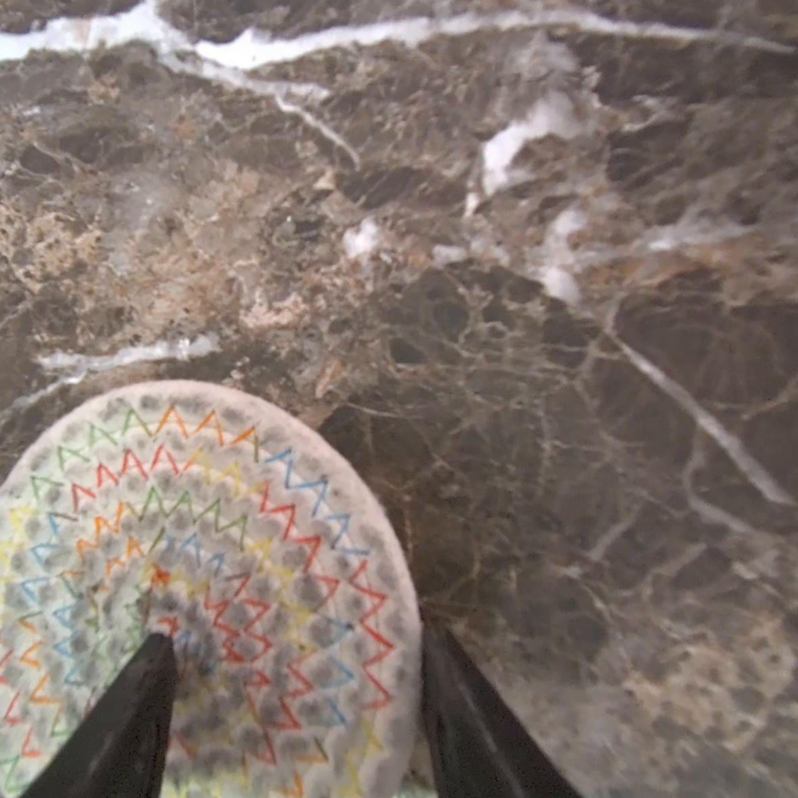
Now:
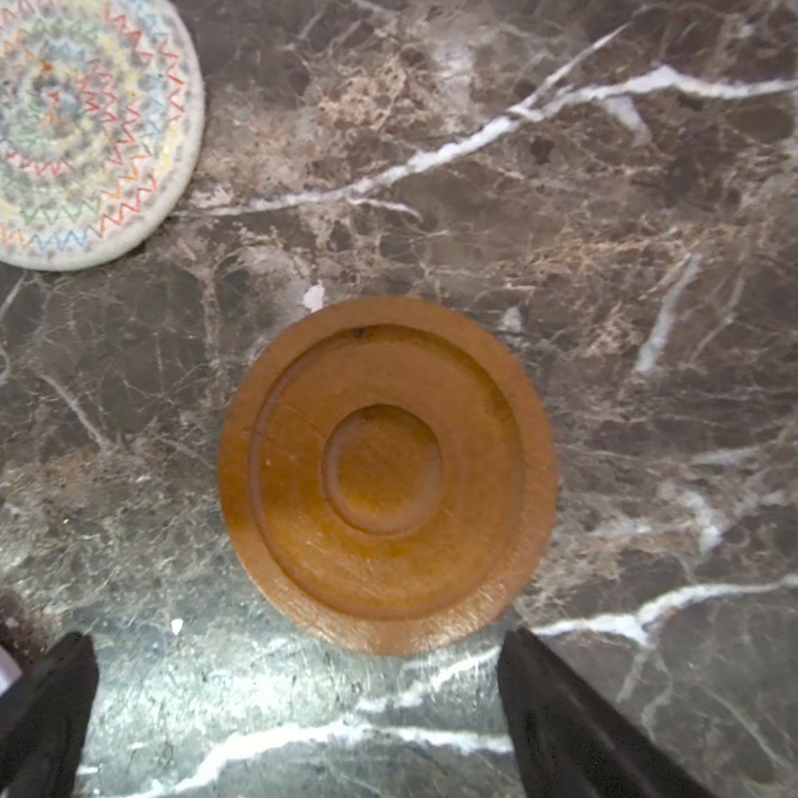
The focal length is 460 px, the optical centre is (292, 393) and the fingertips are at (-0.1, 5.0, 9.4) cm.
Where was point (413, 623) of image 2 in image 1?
out of view
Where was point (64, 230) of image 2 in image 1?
out of view
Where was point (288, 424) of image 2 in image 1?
out of view
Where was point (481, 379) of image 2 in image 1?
out of view
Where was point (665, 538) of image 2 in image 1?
out of view
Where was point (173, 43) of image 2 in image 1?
[376, 575]
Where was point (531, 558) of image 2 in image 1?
out of view
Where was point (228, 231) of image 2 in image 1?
out of view
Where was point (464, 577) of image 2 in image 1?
out of view
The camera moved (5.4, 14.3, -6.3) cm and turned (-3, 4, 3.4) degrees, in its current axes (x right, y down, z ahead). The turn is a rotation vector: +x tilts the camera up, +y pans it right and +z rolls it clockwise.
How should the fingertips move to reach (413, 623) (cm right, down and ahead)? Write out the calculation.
In image 1: out of view, so can't triangulate
Depth ≈ 15.1 cm
Right of the camera ≈ 4.0 cm
Down from the camera ≈ 7.1 cm
From the fingertips = (right, down, depth) - fingertips = (4.0, 7.1, 15.1) - (-0.1, 5.0, 9.4) = (4.1, 2.1, 5.7) cm
Between the fingers? no
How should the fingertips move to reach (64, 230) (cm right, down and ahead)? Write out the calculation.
In image 1: out of view, so can't triangulate
Depth ≈ 16.2 cm
Right of the camera ≈ -8.0 cm
Down from the camera ≈ -5.4 cm
From the fingertips = (right, down, depth) - fingertips = (-8.0, -5.4, 16.2) - (-0.1, 5.0, 9.4) = (-7.9, -10.4, 6.8) cm
Between the fingers? no
